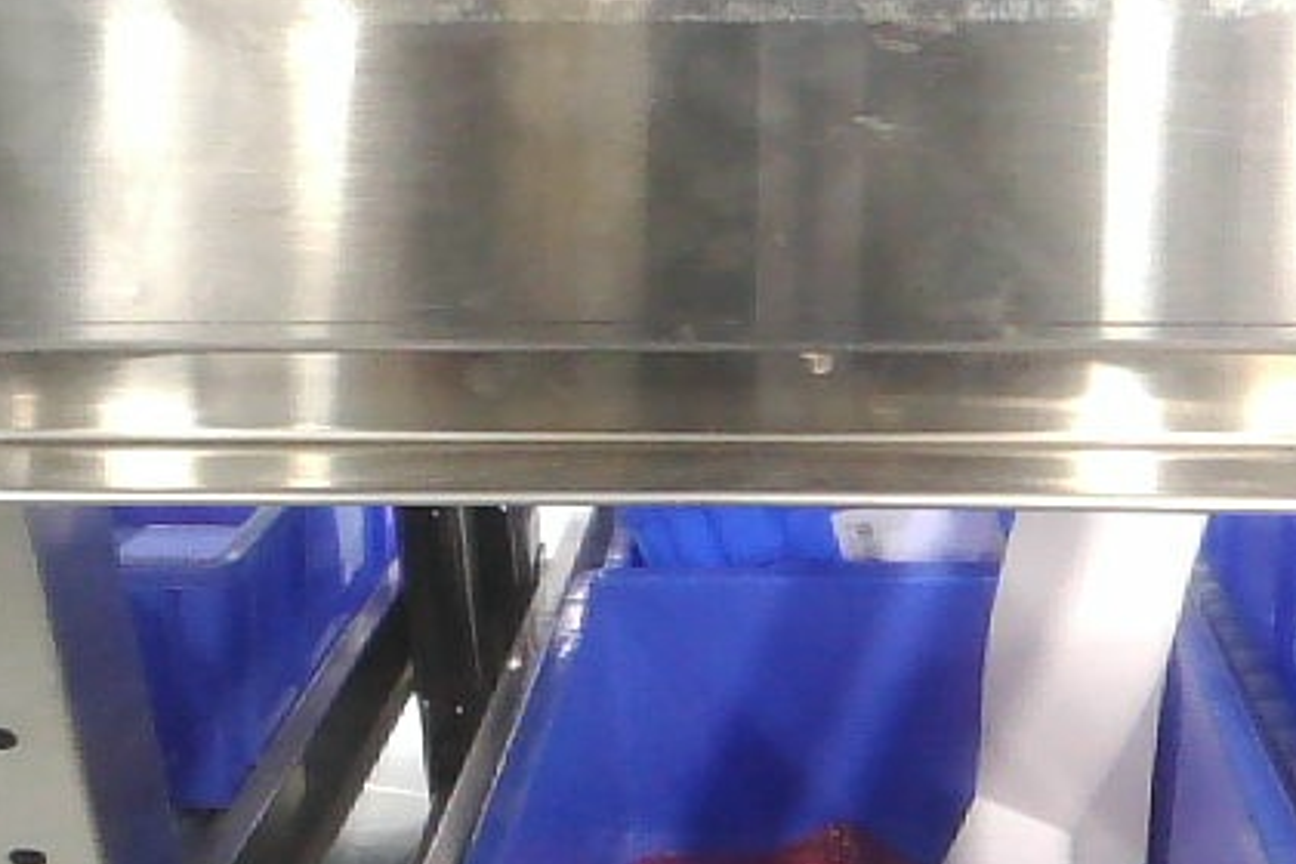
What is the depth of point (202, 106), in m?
0.27
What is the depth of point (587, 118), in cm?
26.5
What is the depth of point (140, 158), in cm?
27.0
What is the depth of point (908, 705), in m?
0.89
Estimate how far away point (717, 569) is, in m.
0.92
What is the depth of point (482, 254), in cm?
27.2
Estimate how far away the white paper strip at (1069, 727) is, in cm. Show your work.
Endpoints: (978, 711), (1160, 743)
Actual size ≈ 10.8 cm
Size in pixels = sqrt((1160 - 978)^2 + (743 - 711)^2) = 185 px
Focal length ≈ 1520 px
Distance from the camera = focal length * actual size / size in pixels = 1520 * 10.8 / 185 = 88.7 cm
